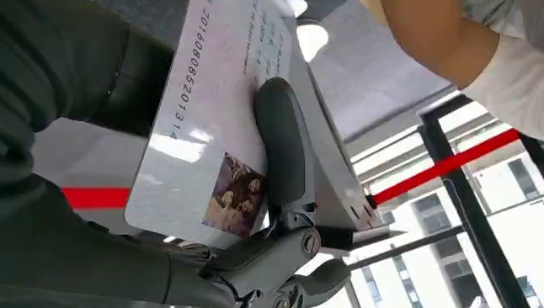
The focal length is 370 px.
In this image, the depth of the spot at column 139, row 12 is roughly 145.7 cm.
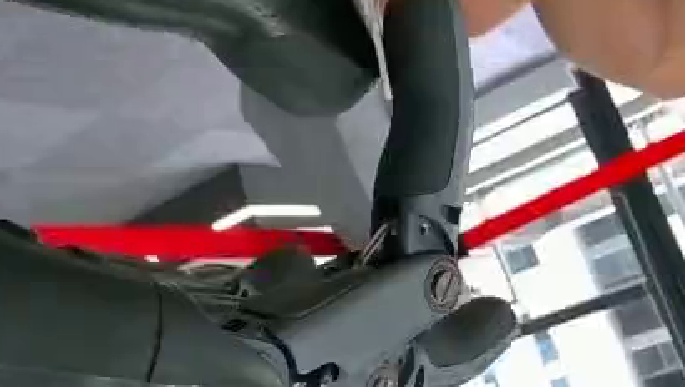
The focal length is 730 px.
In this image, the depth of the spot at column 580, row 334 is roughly 365.1 cm.
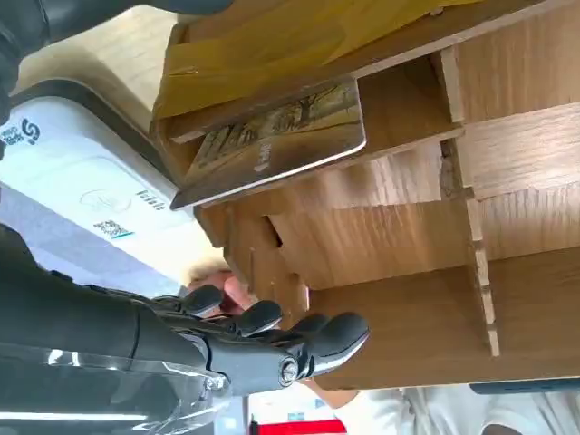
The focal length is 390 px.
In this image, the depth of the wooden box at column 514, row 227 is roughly 20.3 cm.
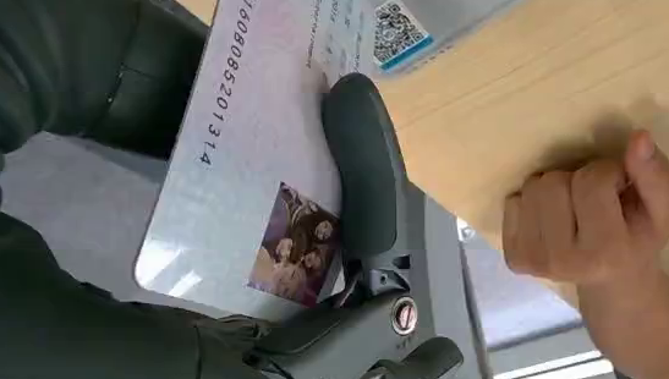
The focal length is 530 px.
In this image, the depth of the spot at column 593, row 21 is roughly 21.9 cm.
